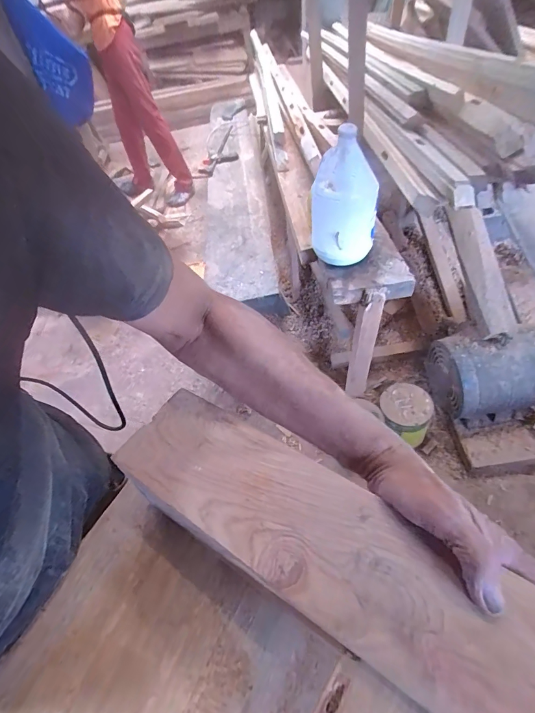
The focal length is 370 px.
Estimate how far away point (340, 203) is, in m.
0.823
